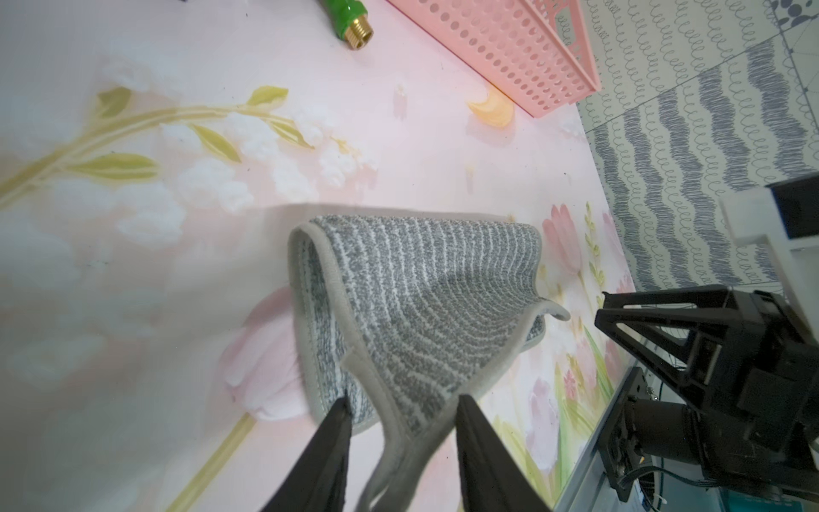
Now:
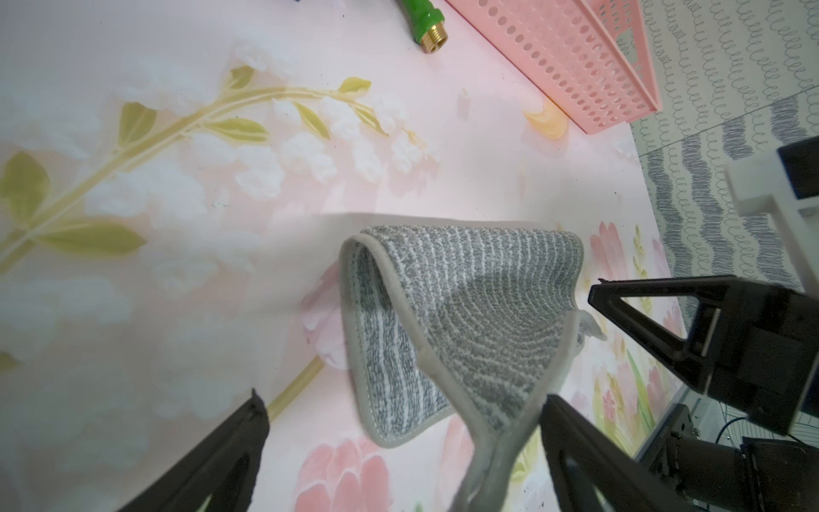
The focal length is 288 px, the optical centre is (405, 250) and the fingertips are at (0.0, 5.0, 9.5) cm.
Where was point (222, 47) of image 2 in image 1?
[83, 66]
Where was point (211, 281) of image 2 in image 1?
[96, 357]
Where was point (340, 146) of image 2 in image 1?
[255, 168]
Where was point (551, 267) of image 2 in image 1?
[512, 258]
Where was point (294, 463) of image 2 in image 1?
out of view
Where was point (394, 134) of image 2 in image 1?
[321, 145]
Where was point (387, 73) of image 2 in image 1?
[307, 77]
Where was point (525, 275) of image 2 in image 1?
[488, 266]
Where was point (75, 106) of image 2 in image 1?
out of view
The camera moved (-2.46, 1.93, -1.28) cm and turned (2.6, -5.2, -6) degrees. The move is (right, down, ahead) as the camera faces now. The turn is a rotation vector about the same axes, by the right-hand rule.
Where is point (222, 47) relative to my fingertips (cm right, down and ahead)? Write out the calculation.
Same point in image 1: (83, 66)
Lens distortion: small
Without the rotation = (83, 66) rotated by (-2.6, 5.2, 6) degrees = (161, 71)
Parallax in x = 161 - 222 = -61 px
Pixels from centre = 161 - 405 = -244 px
Depth = (focal length * move right - pixels from centre * move ahead) / parallax = (288 * (-2.46) - (-244) * (-1.28)) / (-61) = (-708.48 - 312.32) / (-61) = -1020.8 / (-61) = 16.7 cm
Right of the camera: about -10.6 cm
Down from the camera: about -11.0 cm
From the fingertips = (right, down, depth) - fingertips = (-10.6, -11.0, 16.7) - (0.0, 5.0, 9.5) = (-10.6, -16.0, 7.2) cm
If I closed now, would that point be between the fingertips? no
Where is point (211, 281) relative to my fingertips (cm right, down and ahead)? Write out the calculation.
Same point in image 1: (96, 357)
Lens distortion: small
Without the rotation = (96, 357) rotated by (-2.6, 5.2, 6) degrees = (134, 333)
Parallax in x = 134 - 211 = -77 px
Pixels from centre = 134 - 405 = -271 px
Depth = (focal length * move right - pixels from centre * move ahead) / parallax = (288 * (-2.46) - (-271) * (-1.28)) / (-77) = (-708.48 - 346.88) / (-77) = -1055.36 / (-77) = 13.7 cm
Right of the camera = (x - centre x) * depth / focal length = (211 - 405) * 13.7 / 288 = -9.2 cm
Down from the camera = (y - centre y) * depth / focal length = (281 - 250) * 13.7 / 288 = 1.5 cm
From the fingertips = (right, down, depth) - fingertips = (-9.2, 1.5, 13.7) - (0.0, 5.0, 9.5) = (-9.2, -3.5, 4.2) cm
If I closed now, would that point be between the fingertips? no
